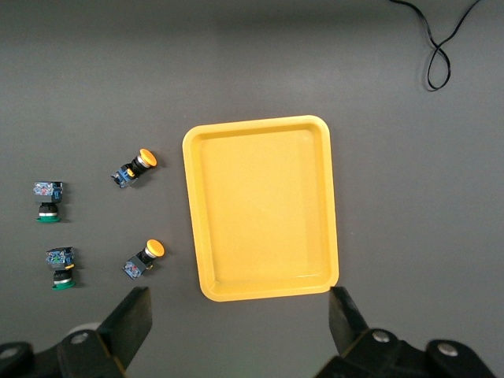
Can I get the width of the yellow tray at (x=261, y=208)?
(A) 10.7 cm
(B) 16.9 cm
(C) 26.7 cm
C
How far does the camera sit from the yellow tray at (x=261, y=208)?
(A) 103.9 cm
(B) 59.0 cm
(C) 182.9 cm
B
